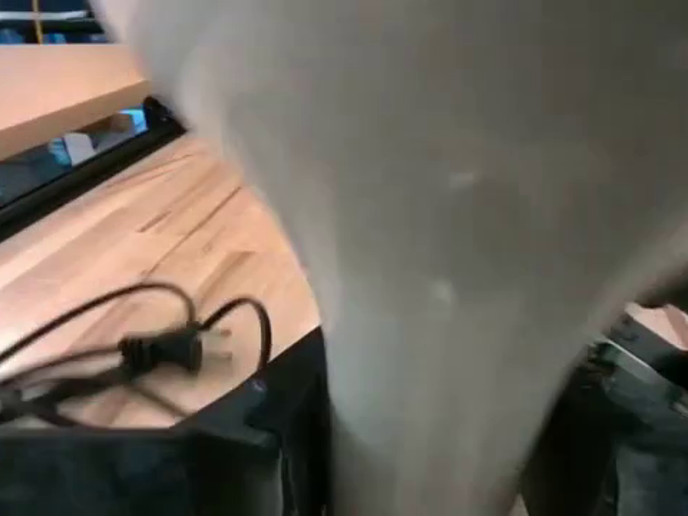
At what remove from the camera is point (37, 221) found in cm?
39.7

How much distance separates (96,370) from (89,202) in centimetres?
23.9

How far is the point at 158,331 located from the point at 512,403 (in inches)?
9.36

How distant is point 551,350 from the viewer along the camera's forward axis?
0.063 metres

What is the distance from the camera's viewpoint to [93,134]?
0.547m

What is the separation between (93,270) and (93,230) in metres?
0.067

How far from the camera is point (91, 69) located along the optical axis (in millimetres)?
744

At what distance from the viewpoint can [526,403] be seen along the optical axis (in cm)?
6.7

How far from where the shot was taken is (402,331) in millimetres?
63

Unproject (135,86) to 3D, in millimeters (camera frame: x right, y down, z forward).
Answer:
(-276, -227, 625)

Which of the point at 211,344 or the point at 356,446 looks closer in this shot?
the point at 356,446

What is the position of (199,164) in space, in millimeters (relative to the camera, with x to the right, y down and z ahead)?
(-154, -101, 506)

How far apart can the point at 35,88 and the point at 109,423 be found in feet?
1.947

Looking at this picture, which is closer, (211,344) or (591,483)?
(591,483)

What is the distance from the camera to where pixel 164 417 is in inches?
8.44

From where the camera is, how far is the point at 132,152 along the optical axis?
52.4 centimetres

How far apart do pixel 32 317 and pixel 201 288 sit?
0.324 feet

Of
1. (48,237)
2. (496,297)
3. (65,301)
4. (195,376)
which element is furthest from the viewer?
(48,237)

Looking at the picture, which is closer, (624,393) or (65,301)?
(624,393)

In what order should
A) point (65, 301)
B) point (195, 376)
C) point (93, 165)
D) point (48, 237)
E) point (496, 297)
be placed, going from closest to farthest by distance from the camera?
1. point (496, 297)
2. point (195, 376)
3. point (65, 301)
4. point (48, 237)
5. point (93, 165)

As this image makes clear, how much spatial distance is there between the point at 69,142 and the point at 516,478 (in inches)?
22.52

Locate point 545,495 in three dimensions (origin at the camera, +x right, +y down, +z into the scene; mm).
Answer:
(33, 39, 74)

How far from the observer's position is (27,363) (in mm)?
249
